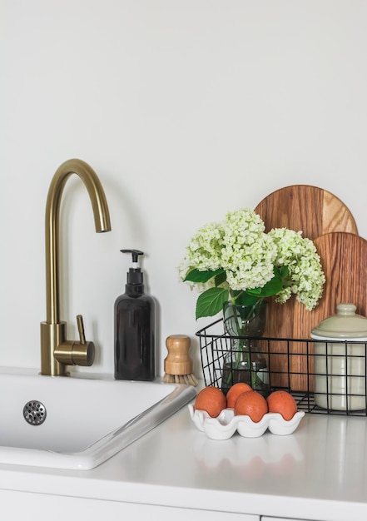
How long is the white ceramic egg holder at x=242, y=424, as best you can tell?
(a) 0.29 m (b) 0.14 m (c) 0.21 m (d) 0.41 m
(b)
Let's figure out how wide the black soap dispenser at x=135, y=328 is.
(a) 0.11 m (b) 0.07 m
(b)
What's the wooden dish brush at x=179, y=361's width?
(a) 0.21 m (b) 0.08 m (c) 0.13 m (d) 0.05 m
(d)
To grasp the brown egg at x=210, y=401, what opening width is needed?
0.04 m
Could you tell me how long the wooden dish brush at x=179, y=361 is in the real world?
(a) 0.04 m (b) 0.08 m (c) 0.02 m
(b)
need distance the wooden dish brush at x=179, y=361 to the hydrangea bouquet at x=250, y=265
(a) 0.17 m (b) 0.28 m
(b)
